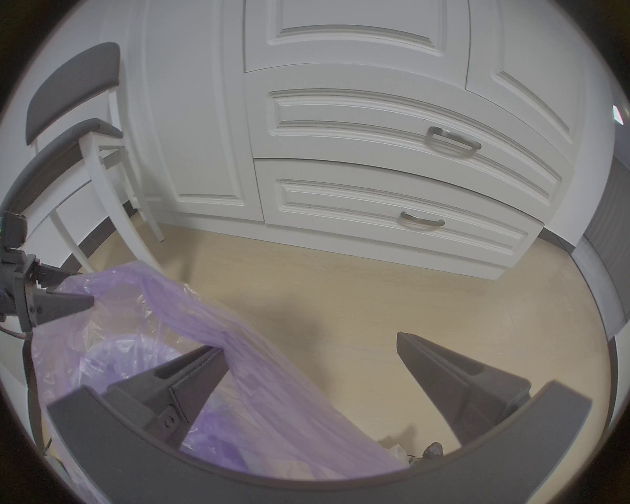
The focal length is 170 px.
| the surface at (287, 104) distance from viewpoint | 25.0 cm |
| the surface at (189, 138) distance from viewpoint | 32.5 cm |
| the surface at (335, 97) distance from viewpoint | 22.9 cm |
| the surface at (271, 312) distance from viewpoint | 36.8 cm |
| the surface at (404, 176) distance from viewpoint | 29.7 cm |
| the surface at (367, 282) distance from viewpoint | 43.2 cm |
